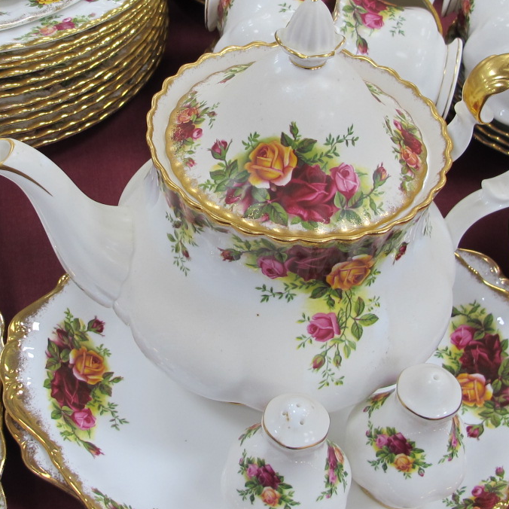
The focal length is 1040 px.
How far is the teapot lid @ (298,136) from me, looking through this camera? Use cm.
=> 39.7 cm
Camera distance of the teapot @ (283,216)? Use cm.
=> 39.2 cm
